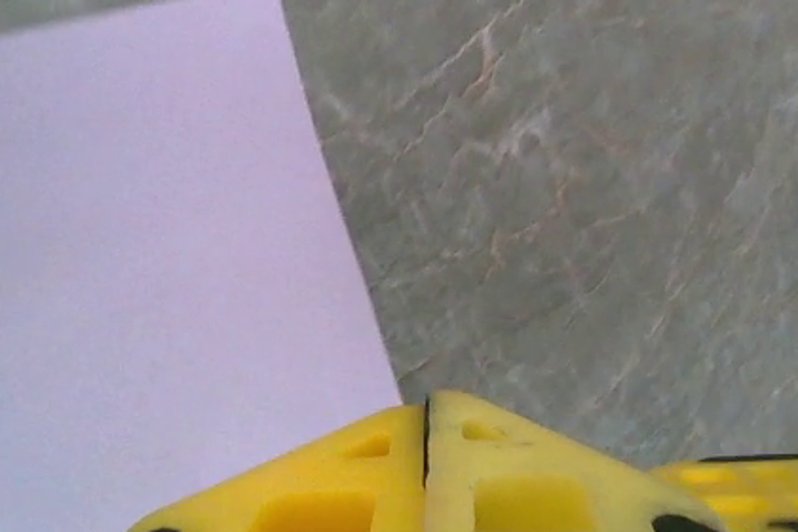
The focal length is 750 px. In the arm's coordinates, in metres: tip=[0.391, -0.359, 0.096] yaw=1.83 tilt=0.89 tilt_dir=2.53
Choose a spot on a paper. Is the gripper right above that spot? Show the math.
Paper: pixel (99, 295)
Going straight down, the gripper lands at: (182, 355)
Error right in the image ≈ -0.016 m
Error up in the image ≈ 0.014 m
Image right, in the arm's axes = (cos(yaw), sin(yaw)) = (cos(1.83), sin(1.83)) = (-0.256, 0.967)
Image up, in the arm's axes = (-sin(yaw), cos(yaw)) = (-0.967, -0.256)
Move = error right × image right + error up × image up = -0.016 × (-0.256, 0.967) + 0.014 × (-0.967, -0.256) = (-0.009, -0.019) m
Goal = tip + move = (0.391, -0.359) + (-0.009, -0.019) = (0.382, -0.378) m
Length of the move = √((-0.009)² + (-0.019)²) = 0.021 m
Lined up (within 0.02 m)? 0.021 ≥ 0.02, so no
